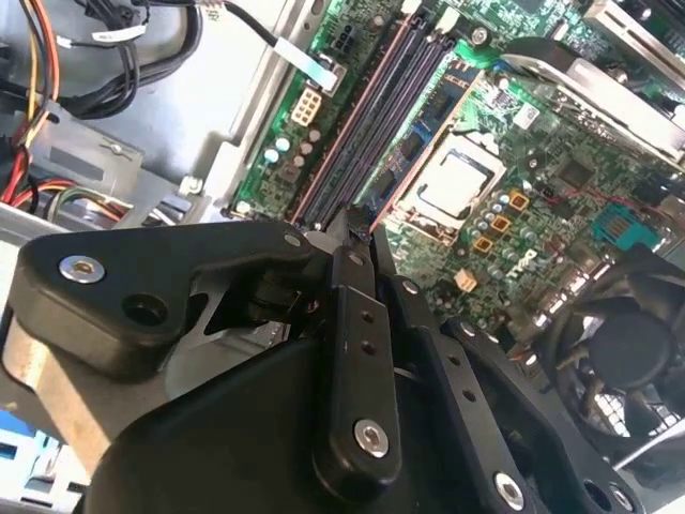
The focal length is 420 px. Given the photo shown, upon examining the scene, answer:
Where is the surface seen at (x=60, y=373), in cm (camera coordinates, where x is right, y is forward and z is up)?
(-4.3, 6.5, -1.8)

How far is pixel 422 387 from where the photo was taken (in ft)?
0.29

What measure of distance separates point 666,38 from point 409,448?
0.912ft

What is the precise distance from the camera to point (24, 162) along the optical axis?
0.20 m

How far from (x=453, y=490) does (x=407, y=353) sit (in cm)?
3.7

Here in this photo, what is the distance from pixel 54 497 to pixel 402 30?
279 millimetres

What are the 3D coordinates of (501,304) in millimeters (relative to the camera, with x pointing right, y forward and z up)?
(124, 327, -38)

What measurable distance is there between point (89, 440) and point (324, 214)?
0.23 metres

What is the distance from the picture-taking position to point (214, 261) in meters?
0.09

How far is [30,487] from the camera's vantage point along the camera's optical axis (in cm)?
18.2

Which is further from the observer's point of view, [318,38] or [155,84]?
[155,84]

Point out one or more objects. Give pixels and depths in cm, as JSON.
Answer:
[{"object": "black fan", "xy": [621, 353], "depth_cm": 22.6}]

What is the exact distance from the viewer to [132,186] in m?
0.23

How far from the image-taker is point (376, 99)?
24.2 centimetres

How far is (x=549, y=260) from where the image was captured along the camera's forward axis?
30.9 cm

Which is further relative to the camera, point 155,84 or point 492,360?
point 155,84

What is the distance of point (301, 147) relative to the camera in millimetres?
249

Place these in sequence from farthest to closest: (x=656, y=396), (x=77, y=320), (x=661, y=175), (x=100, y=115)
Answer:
(x=661, y=175) → (x=100, y=115) → (x=656, y=396) → (x=77, y=320)
